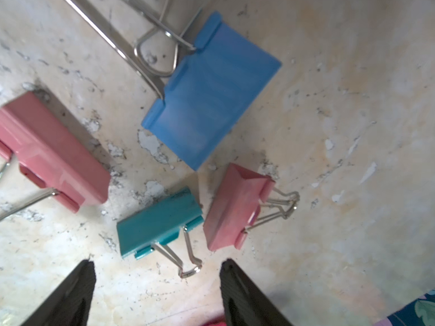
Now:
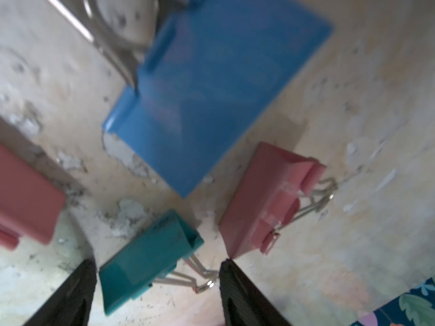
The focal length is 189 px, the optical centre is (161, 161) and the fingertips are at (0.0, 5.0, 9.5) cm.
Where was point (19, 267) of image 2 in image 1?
[72, 233]
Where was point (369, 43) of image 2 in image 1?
[328, 64]
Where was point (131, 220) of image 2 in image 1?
[154, 199]
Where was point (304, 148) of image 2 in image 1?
[287, 144]
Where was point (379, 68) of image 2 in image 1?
[341, 81]
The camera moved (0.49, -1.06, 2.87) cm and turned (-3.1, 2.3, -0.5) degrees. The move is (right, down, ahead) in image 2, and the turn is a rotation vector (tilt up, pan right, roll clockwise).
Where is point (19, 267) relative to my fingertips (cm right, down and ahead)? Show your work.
Same point in image 1: (72, 233)
Lens distortion: small
With the camera's turn undone = (72, 233) rotated by (3.1, -2.3, 0.5) degrees = (64, 222)
Disparity in x = 64 - 19 = 45 px
Pixels from centre = 64 - 161 = -97 px
Depth = (focal length * move right - pixels from centre * move ahead) / disparity = (189 * 0.49 - (-97) * 2.87) / 45 = (92.61 - (-278.39)) / 45 = 371 / 45 = 8.2 cm
Right of the camera ≈ -6.2 cm
Down from the camera ≈ 4.3 cm
Offset = (right, down, depth) - fingertips = (-6.2, 4.3, 8.2) - (0.0, 5.0, 9.5) = (-6.2, -0.7, -1.3) cm
Between the fingers? no
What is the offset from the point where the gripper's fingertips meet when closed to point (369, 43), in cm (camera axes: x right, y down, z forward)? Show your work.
Same point in image 1: (328, 64)
Lens distortion: small
With the camera's turn undone = (328, 64) rotated by (3.1, -2.3, 0.5) degrees = (320, 56)
Disparity in x = 320 - 369 = -49 px
Pixels from centre = 320 - 161 = 159 px
Depth = (focal length * move right - pixels from centre * move ahead) / disparity = (189 * 0.49 - 159 * 2.87) / (-49) = (92.61 - 456.33) / (-49) = -363.72 / (-49) = 7.4 cm
Right of the camera ≈ 8.2 cm
Down from the camera ≈ -4.3 cm
Offset = (right, down, depth) - fingertips = (8.2, -4.3, 7.4) - (0.0, 5.0, 9.5) = (8.2, -9.3, -2.1) cm
Between the fingers? no
